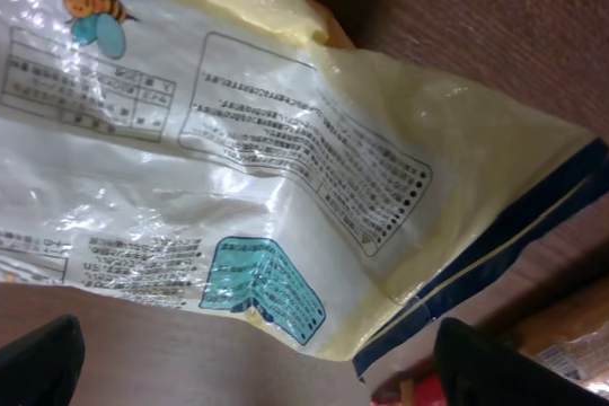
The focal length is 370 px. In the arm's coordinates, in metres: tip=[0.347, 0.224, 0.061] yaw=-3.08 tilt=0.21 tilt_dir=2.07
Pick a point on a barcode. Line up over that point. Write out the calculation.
Barcode: pixel (552, 356)
Spot straight below the gripper: (242, 188)
Gap right in the image ≈ 0.166 m
Gap up in the image ≈ -0.101 m
Image right, in the arm's axes = (cos(yaw), sin(yaw)) = (cos(-3.08), sin(-3.08)) = (-0.998, -0.062)
Image up, in the arm's axes = (-sin(yaw), cos(yaw)) = (0.062, -0.998)
Move = gap right · image right + gap up · image up = 0.166 · (-0.998, -0.062) + (-0.101) · (0.062, -0.998) = (-0.172, 0.091) m
Goal = tip + move = (0.347, 0.224) + (-0.172, 0.091) = (0.175, 0.315) m
Distance to move = √((-0.172)² + 0.091²) = 0.195 m
Lined up already (within 0.02 m)? 0.195 ≥ 0.02, so no
